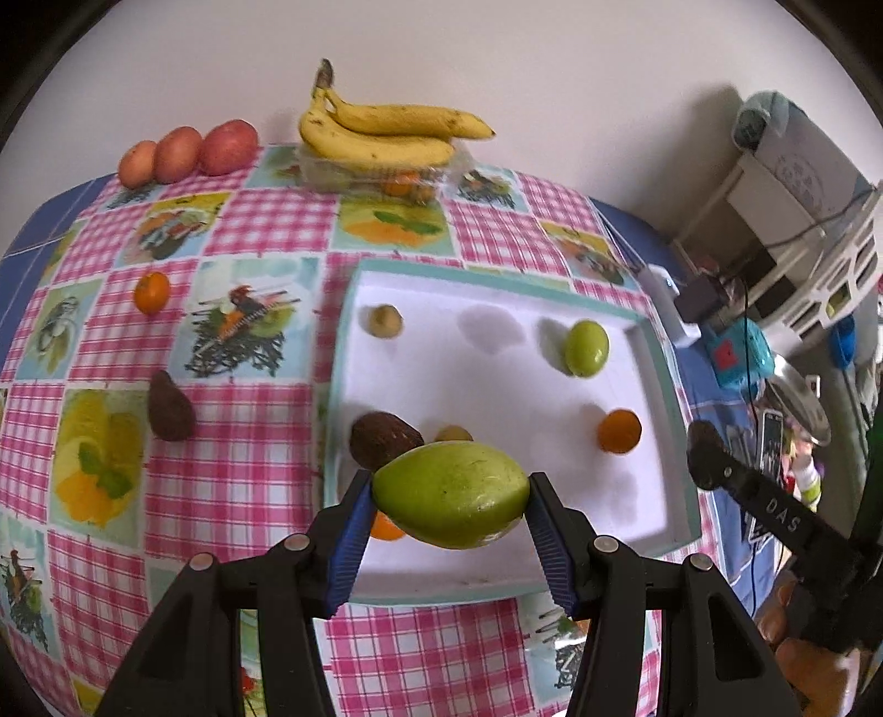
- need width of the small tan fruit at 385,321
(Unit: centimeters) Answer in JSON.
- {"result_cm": 2.4}
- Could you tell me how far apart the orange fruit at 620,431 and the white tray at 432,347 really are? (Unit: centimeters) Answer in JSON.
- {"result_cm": 15.6}
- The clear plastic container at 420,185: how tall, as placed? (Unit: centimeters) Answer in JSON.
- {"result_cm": 4.9}
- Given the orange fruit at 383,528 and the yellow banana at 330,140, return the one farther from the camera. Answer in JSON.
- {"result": "yellow banana"}
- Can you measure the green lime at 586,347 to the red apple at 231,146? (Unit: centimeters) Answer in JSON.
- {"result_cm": 44.1}
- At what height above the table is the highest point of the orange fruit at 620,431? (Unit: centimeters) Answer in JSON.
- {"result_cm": 3.3}
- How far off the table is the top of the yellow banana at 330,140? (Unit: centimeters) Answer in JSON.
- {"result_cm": 8.6}
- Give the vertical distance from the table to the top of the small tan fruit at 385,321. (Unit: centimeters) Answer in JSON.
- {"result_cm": 2.5}
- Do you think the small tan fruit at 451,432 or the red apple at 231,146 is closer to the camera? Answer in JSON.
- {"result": "small tan fruit"}
